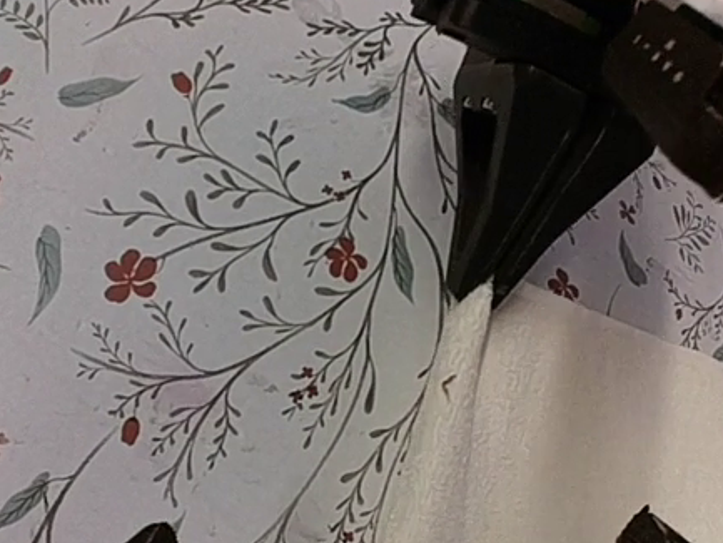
How much more remote from the camera is point (708,446) than point (378,440)? Use m. -> 0.041
So which is further, the towel seen at (610,468) or point (712,151)? -> towel seen at (610,468)
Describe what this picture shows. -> A black gripper is pinching a fold of white cloth that lies on a pale surface printed with branches, leaves and red flowers.
quick q: point (506,126) farther from cam than point (234,371)? Write 1 for yes and 0 for no. -> 0
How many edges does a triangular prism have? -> Nine edges
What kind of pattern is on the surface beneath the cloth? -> It has a floral pattern of thin branches, grey-green leaves and small red flowers.
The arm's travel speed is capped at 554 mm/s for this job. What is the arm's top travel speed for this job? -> The top travel speed is 554 mm/s.
Estimate how far point (708,446) lies from the towel seen at (610,468) in the physical scene. Use m. -> 0.069
